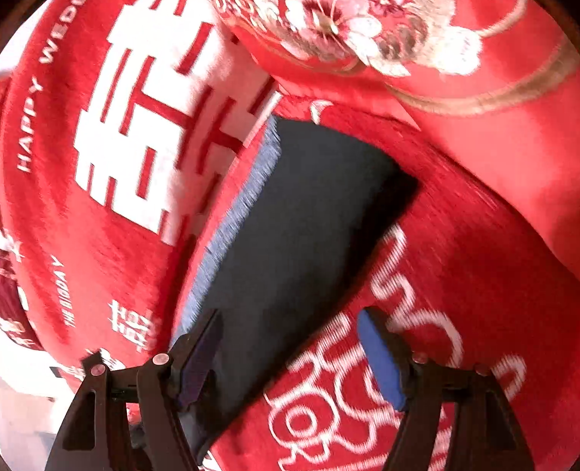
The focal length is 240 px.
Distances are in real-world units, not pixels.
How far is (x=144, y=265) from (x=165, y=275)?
0.151ft

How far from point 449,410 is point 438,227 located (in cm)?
9.3

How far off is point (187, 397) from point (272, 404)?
13.0 cm

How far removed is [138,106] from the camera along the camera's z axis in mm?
233

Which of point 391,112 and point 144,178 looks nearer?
point 391,112

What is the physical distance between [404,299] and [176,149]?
1.021 feet

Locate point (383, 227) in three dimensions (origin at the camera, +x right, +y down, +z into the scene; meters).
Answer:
(0.053, -0.005, 0.126)

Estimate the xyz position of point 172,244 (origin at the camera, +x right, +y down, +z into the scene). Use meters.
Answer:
(-0.194, 0.013, 0.356)

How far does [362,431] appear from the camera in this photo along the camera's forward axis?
0.100 meters

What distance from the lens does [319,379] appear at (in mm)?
135

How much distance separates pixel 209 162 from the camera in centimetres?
32.5

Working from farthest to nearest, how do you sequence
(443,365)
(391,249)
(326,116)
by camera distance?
(326,116) → (391,249) → (443,365)

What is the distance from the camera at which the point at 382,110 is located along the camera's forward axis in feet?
0.443

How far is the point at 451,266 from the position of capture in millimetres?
92

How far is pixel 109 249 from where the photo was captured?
33.1 centimetres

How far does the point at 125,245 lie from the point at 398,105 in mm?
421

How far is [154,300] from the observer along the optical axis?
0.409m

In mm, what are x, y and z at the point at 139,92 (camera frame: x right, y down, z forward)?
(-200, -197, 223)

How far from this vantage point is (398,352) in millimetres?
76

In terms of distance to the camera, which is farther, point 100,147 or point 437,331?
point 100,147

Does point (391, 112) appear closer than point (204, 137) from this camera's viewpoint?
Yes

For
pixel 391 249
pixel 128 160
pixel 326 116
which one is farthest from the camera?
pixel 128 160

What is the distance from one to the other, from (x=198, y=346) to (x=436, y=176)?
14.3cm
